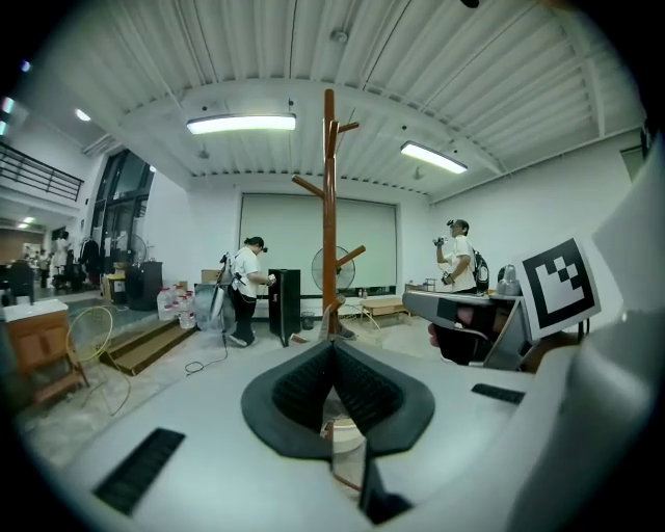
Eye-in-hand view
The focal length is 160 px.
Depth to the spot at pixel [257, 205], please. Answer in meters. about 3.837 m
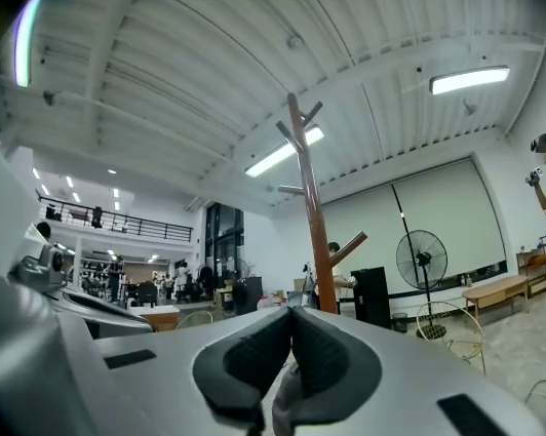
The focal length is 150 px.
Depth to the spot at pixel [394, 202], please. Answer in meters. about 3.158 m
